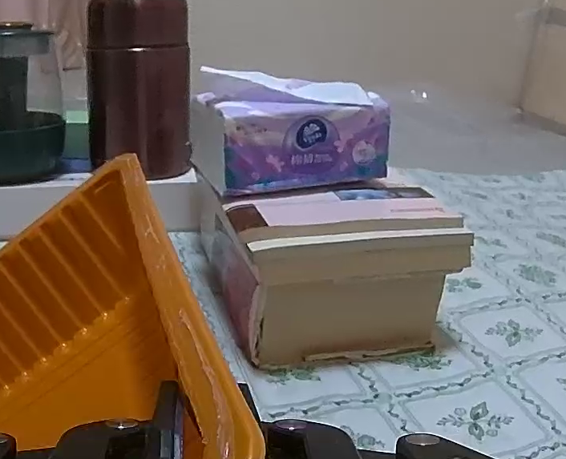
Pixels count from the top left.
Q: Please identify which of the spot at pixel [507, 70] and the spot at pixel [548, 223] is nearest the camera. Tell me briefly.
A: The spot at pixel [548, 223].
Q: Where along the depth axis is the spot at pixel [549, 93], counting from the camera? Answer in a sentence.
A: I'd estimate 1620 millimeters.
Q: Is the camera more than 4000 millimeters away from the spot at pixel [430, 80]?
A: No
Q: need distance the spot at pixel [507, 70] to the spot at pixel [549, 93]
Tell me briefly.
A: Around 153 millimeters, point to point.
Q: Between the spot at pixel [484, 226] and the spot at pixel [364, 199], what's closest to the camera? Tell me briefly.
A: The spot at pixel [364, 199].
Q: Tell me how far into the scene the spot at pixel [112, 130] sits, measured from the camera. Answer in a sentence.
A: The spot at pixel [112, 130] sits about 600 millimeters away.
Q: I'm wondering how far the spot at pixel [430, 80] is from the spot at pixel [364, 199]. Tell me briefly.
A: Best guess: 1311 millimeters.
Q: The spot at pixel [484, 226] from the spot at pixel [548, 223], distance? Answer in a sentence.
A: I'd say 119 millimeters.
